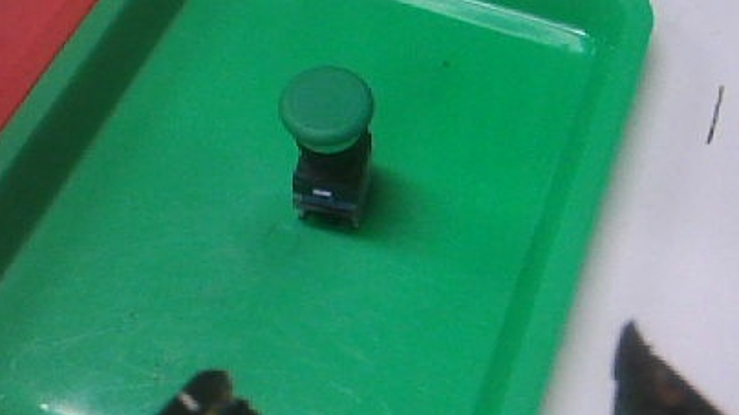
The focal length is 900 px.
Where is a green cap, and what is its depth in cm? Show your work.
Pixel: (326, 105)
Opposite edges: (296, 138), (357, 77)
Span in pixels = sqrt((357 - 296)^2 + (138 - 77)^2) = 86 px
Actual span: about 3.5 cm
Distance = focal length * actual span / span in pixels = 900 * 3.5 / 86 = 36.6 cm
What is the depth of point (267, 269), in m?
0.399
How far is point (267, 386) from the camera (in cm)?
37.1
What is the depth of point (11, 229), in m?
0.396
